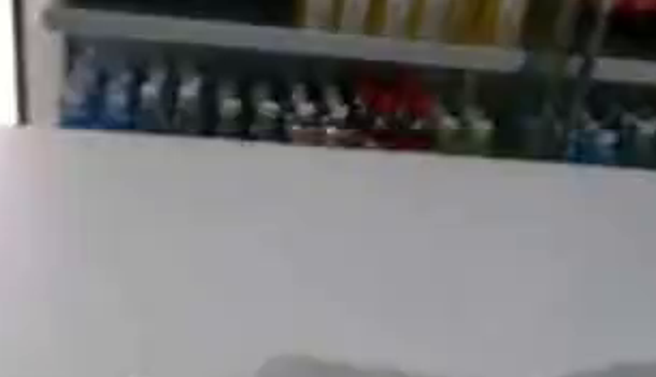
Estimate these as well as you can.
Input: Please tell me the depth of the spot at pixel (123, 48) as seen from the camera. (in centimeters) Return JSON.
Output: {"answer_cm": 148.7}
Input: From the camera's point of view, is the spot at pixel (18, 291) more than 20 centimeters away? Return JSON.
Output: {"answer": true}
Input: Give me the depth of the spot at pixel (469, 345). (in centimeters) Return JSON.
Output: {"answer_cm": 36.3}
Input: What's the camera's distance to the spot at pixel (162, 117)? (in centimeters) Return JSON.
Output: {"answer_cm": 131.5}
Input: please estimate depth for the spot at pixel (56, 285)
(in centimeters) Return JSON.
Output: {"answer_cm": 35.6}
